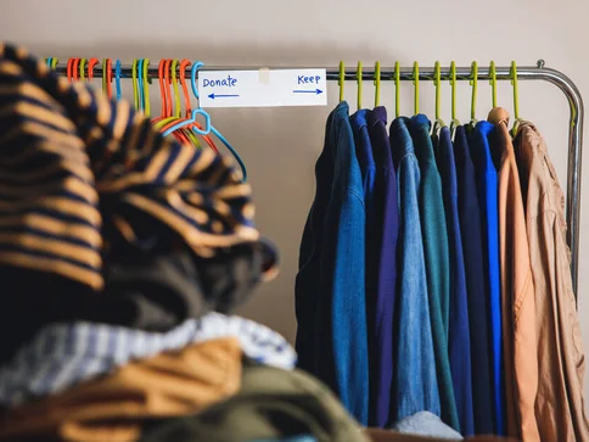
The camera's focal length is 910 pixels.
Question: Tell me the distance from the viewpoint to the blue hanger seen at (206, 122). (in meters) Answer in JSON.
Answer: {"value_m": 1.58}

